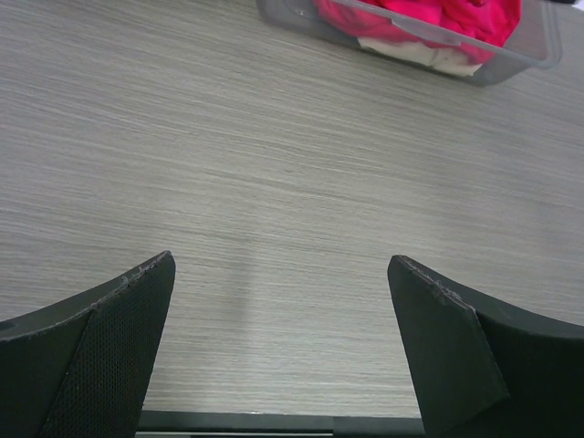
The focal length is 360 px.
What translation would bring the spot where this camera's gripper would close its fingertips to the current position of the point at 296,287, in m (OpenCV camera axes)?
(0.007, 0.050, 0.219)

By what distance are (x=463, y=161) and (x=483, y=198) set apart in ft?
0.185

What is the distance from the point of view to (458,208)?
456 mm

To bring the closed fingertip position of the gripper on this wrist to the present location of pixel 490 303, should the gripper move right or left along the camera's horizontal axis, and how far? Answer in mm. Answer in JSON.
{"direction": "right", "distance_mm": 56}

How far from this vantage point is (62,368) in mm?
75

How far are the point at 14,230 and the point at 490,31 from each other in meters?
0.605

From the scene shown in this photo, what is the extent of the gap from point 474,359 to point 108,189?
0.342 metres

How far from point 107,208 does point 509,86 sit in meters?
0.587

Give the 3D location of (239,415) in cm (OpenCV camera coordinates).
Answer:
(-4.8, 17.7, 32.3)

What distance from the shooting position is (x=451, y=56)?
46.9 centimetres

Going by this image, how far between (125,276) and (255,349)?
246mm

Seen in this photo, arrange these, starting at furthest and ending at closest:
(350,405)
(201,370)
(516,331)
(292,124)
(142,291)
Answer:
1. (292,124)
2. (350,405)
3. (201,370)
4. (142,291)
5. (516,331)

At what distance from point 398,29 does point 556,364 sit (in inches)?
17.80

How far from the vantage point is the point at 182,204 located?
0.356 meters

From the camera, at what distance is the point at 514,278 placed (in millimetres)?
453

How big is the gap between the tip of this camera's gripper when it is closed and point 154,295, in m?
0.052

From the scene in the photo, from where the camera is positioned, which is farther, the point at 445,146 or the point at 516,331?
the point at 445,146

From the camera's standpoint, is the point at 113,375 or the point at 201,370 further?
the point at 201,370

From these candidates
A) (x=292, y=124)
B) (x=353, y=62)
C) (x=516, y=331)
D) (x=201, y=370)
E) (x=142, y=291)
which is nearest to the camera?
(x=516, y=331)

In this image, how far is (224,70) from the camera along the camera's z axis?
410 mm

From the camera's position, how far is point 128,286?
10.9cm

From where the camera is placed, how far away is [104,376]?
0.093m

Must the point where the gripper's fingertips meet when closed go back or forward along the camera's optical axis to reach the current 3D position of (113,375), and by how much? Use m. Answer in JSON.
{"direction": "back", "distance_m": 0.052}

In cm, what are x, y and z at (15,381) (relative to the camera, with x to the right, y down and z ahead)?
(-4.9, 2.8, 6.2)

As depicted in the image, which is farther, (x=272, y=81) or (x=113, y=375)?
(x=272, y=81)

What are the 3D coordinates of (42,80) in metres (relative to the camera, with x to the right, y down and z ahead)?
(-0.247, -0.138, 0.349)

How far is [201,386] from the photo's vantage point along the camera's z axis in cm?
31.9
